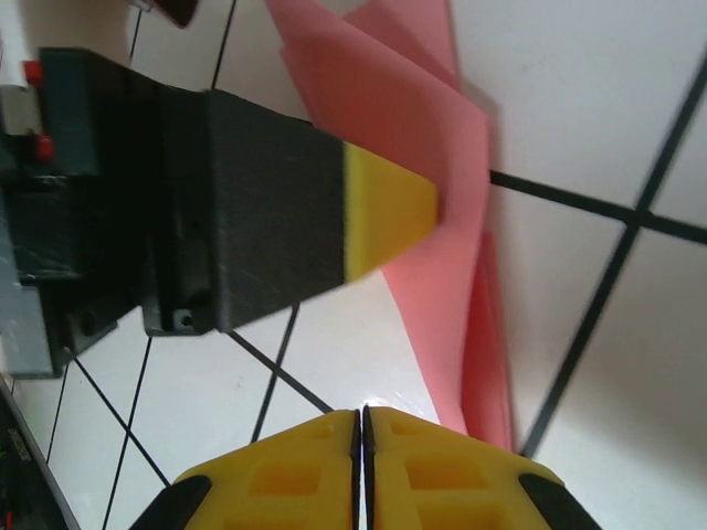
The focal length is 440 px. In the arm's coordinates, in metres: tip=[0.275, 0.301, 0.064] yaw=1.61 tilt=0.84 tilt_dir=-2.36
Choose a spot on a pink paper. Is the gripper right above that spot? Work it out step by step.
Pink paper: pixel (367, 94)
Going straight down, the gripper lands at: (465, 394)
Gap right in the image: about -0.030 m
Gap up in the image: about 0.106 m
Image right, in the arm's axes = (cos(yaw), sin(yaw)) = (cos(1.61), sin(1.61)) = (-0.039, 0.999)
Image up, in the arm's axes = (-sin(yaw), cos(yaw)) = (-0.999, -0.039)
Move = gap right * image right + gap up * image up = -0.030 * (-0.039, 0.999) + 0.106 * (-0.999, -0.039) = (-0.105, -0.034) m
Goal = tip + move = (0.275, 0.301) + (-0.105, -0.034) = (0.170, 0.267) m
Length of the move = sqrt((-0.105)^2 + (-0.034)^2) = 0.110 m
Lined up (within 0.02 m)? 0.110 >= 0.02, so no
